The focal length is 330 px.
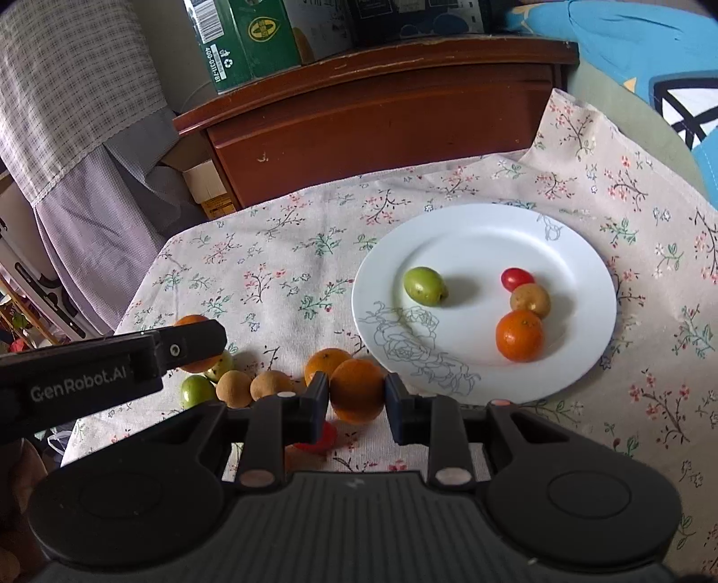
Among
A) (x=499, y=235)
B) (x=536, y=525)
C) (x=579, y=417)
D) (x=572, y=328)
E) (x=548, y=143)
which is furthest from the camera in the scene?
(x=548, y=143)

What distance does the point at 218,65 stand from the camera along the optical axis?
288mm

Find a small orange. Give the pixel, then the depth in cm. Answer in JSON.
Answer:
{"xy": [519, 335], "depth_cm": 17.9}

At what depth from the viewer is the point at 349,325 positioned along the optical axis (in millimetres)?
256

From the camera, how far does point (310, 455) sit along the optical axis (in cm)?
18.9

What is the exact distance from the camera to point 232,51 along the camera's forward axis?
274 mm

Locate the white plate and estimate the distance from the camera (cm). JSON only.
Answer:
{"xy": [471, 233], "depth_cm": 28.7}

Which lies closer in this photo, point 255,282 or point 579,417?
point 579,417

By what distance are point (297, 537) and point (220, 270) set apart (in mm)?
358

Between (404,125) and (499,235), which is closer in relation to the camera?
(499,235)

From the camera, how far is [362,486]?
5.5 cm

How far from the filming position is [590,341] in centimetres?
17.6

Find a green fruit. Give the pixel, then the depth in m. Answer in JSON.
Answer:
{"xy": [424, 286], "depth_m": 0.229}

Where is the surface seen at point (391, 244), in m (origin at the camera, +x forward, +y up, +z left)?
(0.292, 0.051, -0.033)

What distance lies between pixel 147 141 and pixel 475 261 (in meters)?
0.601

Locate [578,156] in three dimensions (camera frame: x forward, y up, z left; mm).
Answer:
(291, 165, -255)

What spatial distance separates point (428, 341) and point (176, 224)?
1.832ft

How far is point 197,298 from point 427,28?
21.29 inches

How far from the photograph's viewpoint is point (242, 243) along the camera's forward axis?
0.386 meters

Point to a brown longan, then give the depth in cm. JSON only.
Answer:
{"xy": [531, 301], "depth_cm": 19.5}

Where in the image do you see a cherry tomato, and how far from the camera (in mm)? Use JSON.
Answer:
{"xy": [516, 278], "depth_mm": 220}

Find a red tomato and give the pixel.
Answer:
[324,442]

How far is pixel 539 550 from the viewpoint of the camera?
0.113 feet
